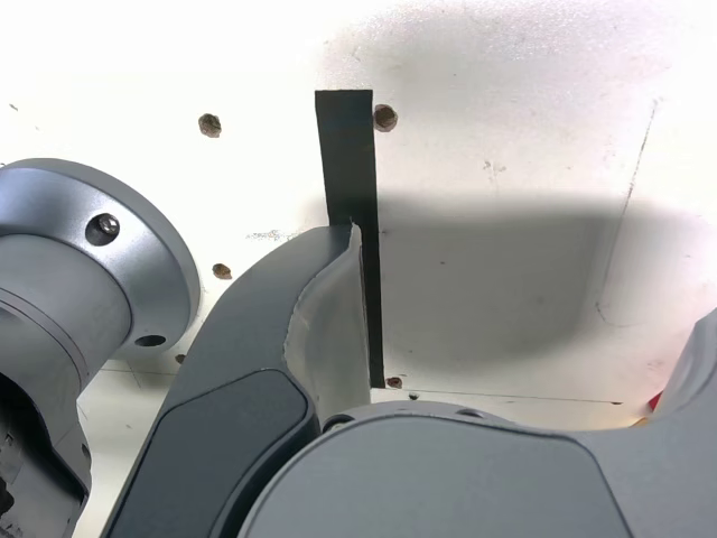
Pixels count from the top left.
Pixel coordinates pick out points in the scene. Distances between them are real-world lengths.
**Question:** how far apart pixel <169, 234> and pixel <541, 81>
Tell me briefly.
**Answer:** About 15.5 cm, straight-line.

**Question:** Determine whether pixel <34, 131> is positioned farther from the camera than pixel <541, 81>. Reply YES or NO.
**Answer:** YES.

**Question:** Estimate how far from the lens pixel <291, 147> is. Tell me briefly.
**Answer:** I'd say 16.2 cm.

**Question:** what is distance of pixel <357, 75> to the camera
Tell me briefly.
**Answer:** That's 14.5 cm.

